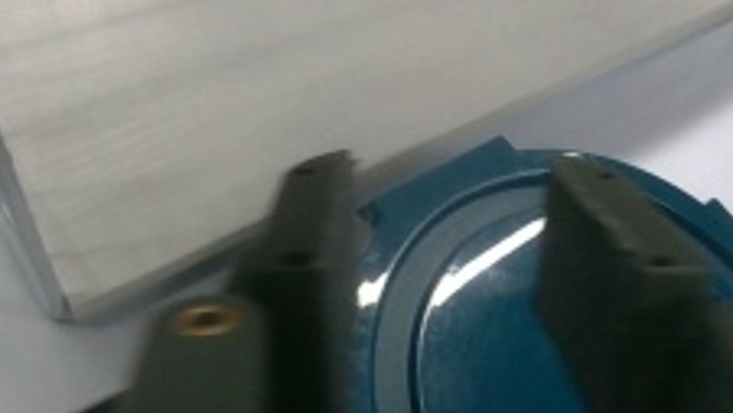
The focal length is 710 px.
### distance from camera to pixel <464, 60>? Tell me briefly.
The depth of pixel <464, 60> is 30.0 cm.

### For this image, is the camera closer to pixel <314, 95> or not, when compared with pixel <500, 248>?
no

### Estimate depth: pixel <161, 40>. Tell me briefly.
The estimated depth of pixel <161, 40> from the camera is 27.1 cm.

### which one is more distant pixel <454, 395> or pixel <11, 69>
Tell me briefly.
Of the pair pixel <454, 395> and pixel <11, 69>, the one farther out is pixel <11, 69>.

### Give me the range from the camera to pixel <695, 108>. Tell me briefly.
From the lens, pixel <695, 108> is about 33.6 cm away.

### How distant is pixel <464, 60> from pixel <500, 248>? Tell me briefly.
A string stretched from pixel <500, 248> to pixel <464, 60> would measure 13.1 cm.

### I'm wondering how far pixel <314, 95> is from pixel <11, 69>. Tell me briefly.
The segment joining pixel <11, 69> and pixel <314, 95> has a length of 10.6 cm.

